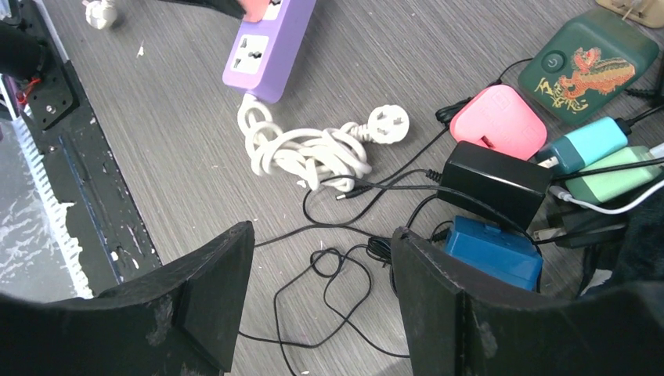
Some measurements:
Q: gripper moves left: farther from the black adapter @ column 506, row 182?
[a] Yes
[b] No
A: [a] Yes
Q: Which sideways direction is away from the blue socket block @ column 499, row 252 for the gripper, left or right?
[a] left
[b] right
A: [a] left
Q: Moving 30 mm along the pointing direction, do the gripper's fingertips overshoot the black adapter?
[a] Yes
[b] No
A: [b] No
